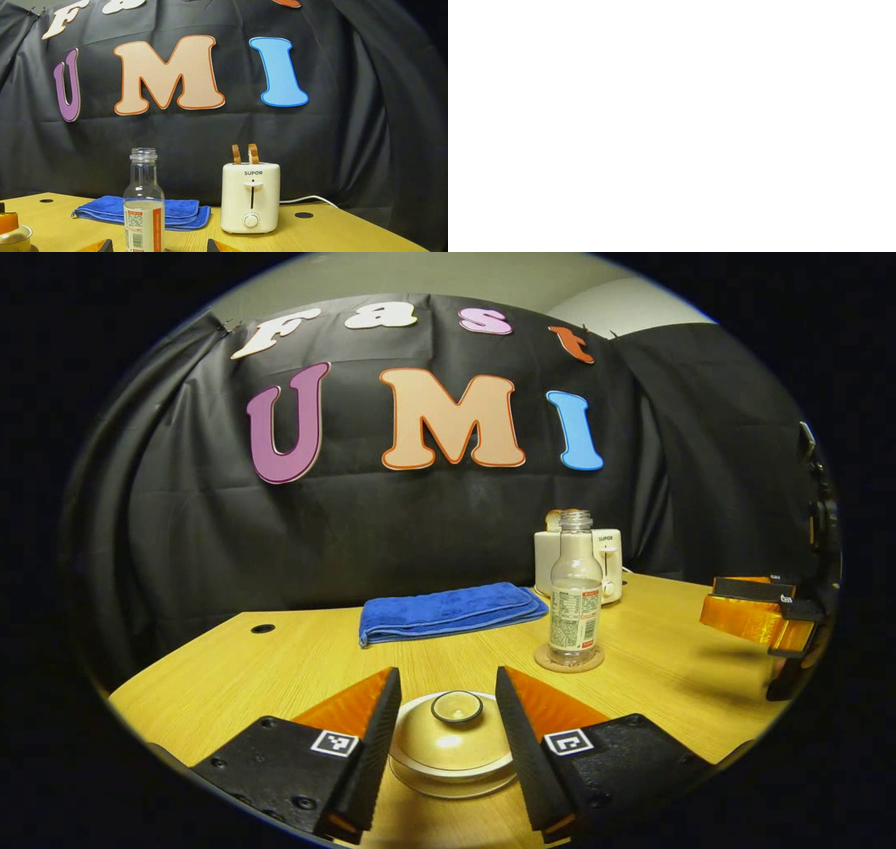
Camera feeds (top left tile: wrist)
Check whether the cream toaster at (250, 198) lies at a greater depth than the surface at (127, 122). No.
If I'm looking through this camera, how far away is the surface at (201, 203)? 60.2 cm.
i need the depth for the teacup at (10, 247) 9.4 cm.
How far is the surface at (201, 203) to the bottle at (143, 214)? 41.3 cm.
